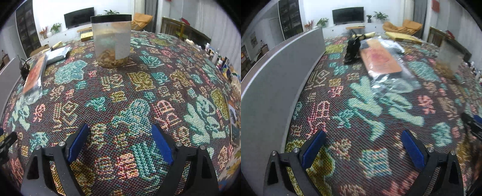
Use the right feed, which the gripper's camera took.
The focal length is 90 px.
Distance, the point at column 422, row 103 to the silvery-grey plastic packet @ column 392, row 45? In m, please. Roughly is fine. 0.21m
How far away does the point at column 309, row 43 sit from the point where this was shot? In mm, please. 163mm
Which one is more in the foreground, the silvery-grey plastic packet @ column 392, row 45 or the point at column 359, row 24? the silvery-grey plastic packet @ column 392, row 45
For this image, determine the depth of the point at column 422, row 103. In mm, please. 142mm
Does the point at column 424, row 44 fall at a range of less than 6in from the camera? no
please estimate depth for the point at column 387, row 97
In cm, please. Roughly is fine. 15cm
